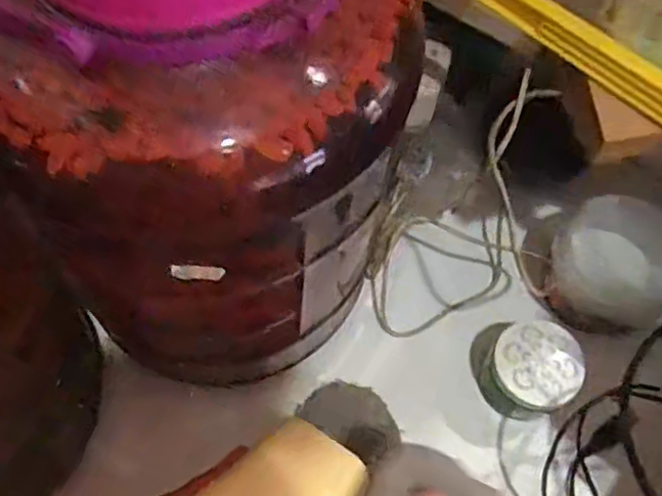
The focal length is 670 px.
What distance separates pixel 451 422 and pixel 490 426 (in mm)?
29

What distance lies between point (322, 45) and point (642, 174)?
0.319m

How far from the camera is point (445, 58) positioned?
47.0cm

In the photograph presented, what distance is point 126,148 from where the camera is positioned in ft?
0.831

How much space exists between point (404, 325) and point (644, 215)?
196 mm

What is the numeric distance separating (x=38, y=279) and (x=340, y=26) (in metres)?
0.277

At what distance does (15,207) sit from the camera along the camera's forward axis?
41.4 cm

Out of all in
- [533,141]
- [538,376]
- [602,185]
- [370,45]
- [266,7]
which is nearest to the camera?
[266,7]

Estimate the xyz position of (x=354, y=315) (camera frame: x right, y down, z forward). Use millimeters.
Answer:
(19, 55, 539)

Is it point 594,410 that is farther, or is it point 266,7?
point 594,410

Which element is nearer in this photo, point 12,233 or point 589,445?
point 12,233

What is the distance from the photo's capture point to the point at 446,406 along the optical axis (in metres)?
0.509

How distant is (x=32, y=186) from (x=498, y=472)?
0.375 meters

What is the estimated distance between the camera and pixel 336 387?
492mm

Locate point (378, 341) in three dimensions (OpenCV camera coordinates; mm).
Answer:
(38, 75, 532)

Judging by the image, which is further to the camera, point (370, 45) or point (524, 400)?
point (524, 400)

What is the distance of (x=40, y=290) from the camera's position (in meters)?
0.442

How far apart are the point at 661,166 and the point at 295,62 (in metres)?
0.340

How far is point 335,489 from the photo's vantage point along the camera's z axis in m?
0.331

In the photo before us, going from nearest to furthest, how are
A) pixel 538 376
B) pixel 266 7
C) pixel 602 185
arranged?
pixel 266 7, pixel 538 376, pixel 602 185

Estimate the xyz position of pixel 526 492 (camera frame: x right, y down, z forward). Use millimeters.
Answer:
(141, 176, 476)

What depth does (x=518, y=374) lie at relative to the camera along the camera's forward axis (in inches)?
18.17

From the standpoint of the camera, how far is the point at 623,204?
1.655 feet
